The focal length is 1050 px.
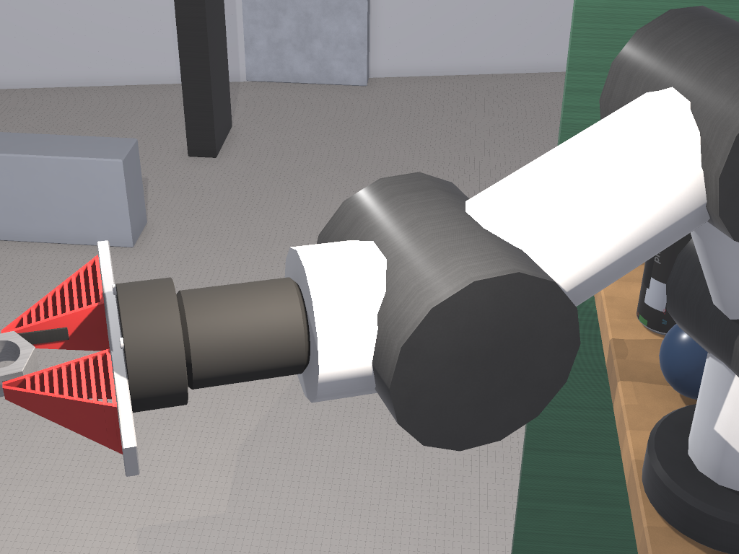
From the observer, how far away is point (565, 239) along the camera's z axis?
1.633 feet

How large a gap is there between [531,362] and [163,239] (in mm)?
2362

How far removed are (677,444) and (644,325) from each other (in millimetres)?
197

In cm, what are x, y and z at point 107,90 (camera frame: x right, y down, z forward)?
(-90.8, -64.8, 363.9)

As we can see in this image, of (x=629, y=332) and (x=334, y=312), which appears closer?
(x=334, y=312)

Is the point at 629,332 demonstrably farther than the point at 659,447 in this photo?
Yes

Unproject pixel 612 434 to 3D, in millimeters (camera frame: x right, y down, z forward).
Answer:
(361, 235, 1559)

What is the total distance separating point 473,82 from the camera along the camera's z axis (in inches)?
147.02

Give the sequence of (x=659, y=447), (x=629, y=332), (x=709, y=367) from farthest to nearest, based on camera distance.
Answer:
(x=629, y=332)
(x=659, y=447)
(x=709, y=367)

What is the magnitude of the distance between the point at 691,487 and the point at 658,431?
58mm

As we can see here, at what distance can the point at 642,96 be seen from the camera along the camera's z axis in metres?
0.55

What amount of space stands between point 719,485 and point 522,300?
1.028 ft

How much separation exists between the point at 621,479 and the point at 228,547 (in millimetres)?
698

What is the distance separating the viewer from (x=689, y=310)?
26.33 inches

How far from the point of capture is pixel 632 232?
51.0 cm

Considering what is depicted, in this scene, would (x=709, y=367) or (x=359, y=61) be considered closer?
(x=709, y=367)

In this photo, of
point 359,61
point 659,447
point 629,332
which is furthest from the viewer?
point 359,61

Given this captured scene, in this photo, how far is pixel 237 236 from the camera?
277.7cm

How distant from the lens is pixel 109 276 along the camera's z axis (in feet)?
1.65

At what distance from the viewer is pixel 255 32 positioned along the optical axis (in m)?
3.62

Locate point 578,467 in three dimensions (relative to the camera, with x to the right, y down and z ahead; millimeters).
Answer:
(318, 290, 1597)

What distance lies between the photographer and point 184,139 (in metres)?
3.30

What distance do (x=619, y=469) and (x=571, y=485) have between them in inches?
3.10
